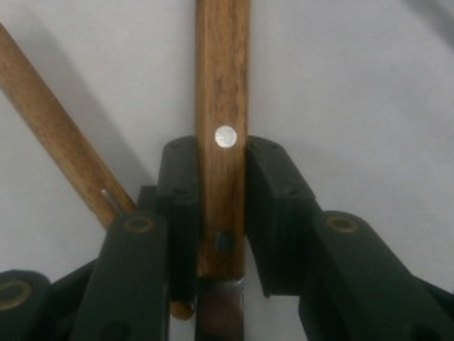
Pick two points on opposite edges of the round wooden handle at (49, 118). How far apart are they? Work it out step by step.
Physical size ≈ 1.0 cm
Opposite edges: (33, 131), (62, 109)
Apparent size = √((62 − 33)² + (131 − 109)²) = 36 px
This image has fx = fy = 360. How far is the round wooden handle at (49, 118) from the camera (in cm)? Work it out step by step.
Distance from the camera = focal length × physical size ÷ apparent size = 360 × 1.0 ÷ 36 = 10.0 cm
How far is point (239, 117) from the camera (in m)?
0.08
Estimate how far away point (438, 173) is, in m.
0.11
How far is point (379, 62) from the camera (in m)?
0.11
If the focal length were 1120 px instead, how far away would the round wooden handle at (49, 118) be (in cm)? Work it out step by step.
Distance from the camera = focal length × physical size ÷ apparent size = 1120 × 1.0 ÷ 36 = 31.1 cm
